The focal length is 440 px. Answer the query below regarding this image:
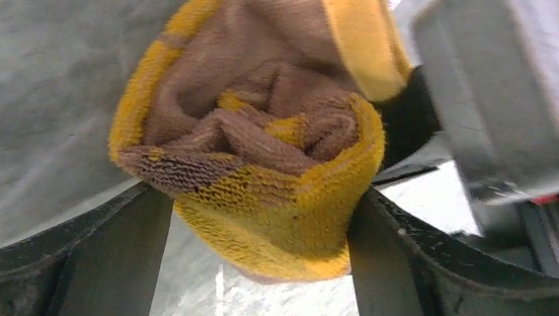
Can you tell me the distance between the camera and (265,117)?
0.127 m

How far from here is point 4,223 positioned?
0.429ft

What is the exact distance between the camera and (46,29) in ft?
0.369

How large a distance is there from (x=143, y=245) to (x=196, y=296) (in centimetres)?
10.3

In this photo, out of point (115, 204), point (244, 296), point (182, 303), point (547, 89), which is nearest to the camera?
point (547, 89)

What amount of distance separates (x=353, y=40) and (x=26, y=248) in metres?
0.099

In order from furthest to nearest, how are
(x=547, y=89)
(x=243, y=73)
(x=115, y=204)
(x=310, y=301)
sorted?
1. (x=310, y=301)
2. (x=243, y=73)
3. (x=115, y=204)
4. (x=547, y=89)

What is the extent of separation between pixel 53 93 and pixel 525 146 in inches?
4.61

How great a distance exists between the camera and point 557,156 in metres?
0.065

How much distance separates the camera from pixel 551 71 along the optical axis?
0.208 feet

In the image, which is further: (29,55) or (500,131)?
(29,55)

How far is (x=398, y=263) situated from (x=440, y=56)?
0.040m

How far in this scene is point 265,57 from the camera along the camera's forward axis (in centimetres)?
13.6

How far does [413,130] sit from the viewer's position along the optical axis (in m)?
0.140

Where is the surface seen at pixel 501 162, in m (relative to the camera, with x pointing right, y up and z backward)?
(0.037, -0.001, -0.073)

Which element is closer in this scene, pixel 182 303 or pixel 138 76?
pixel 138 76

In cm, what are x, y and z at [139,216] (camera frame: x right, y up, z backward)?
(-3.6, -1.5, -11.3)

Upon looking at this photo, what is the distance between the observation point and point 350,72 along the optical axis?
5.28 inches

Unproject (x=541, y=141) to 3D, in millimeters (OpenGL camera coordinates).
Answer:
(40, 3, -66)

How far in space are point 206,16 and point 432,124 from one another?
0.241 feet

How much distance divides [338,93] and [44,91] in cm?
8.4

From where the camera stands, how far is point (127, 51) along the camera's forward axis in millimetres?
130

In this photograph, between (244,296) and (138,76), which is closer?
(138,76)
